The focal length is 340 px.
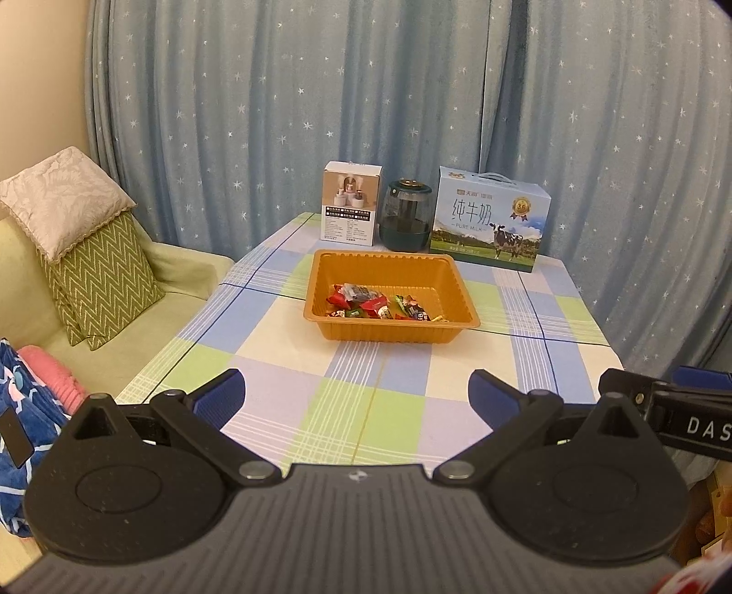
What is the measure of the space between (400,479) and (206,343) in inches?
20.96

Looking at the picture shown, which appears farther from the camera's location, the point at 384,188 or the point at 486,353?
the point at 384,188

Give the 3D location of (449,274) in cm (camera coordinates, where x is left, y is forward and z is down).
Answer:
(-17.8, 64.5, -2.8)

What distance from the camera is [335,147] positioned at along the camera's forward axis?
95.8 cm

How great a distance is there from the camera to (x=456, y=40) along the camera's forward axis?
672 millimetres

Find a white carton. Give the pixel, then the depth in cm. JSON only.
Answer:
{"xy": [351, 209], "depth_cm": 81.7}

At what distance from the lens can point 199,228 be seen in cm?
124.5

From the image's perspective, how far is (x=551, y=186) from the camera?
2.798ft

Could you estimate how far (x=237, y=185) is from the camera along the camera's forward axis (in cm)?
108.1

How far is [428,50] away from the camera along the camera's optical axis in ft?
2.592

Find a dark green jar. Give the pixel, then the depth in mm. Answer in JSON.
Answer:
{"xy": [407, 215], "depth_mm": 795}

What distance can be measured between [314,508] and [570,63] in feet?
3.543

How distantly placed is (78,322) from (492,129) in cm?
139.8

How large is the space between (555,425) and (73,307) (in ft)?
4.084

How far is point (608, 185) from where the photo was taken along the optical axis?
2.587 feet

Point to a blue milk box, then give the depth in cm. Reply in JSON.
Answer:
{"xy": [492, 220], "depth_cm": 75.4}

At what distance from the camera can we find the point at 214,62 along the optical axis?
2.934 ft

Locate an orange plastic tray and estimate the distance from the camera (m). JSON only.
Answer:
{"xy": [453, 279], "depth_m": 0.625}

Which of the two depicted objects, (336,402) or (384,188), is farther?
(384,188)

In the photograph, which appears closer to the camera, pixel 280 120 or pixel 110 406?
pixel 110 406

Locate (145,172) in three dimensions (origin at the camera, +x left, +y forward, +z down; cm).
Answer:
(86.1, 113.5, -47.5)
